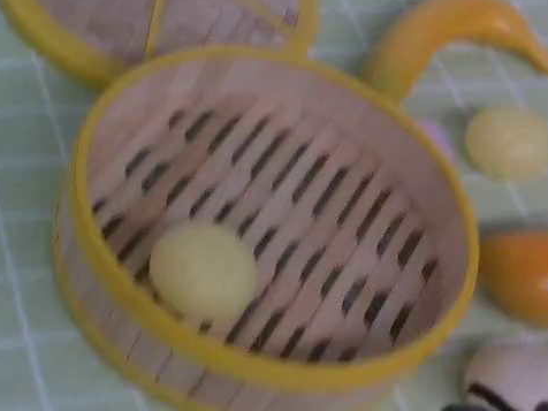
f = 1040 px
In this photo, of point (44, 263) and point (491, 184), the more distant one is point (491, 184).
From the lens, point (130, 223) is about 0.55m away.
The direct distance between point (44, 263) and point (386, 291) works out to 0.19m.
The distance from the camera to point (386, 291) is 0.58m.
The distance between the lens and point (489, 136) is 0.68m.
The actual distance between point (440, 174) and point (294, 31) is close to 0.15m.
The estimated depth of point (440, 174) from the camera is 0.60m.
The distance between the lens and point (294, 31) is 0.68m.
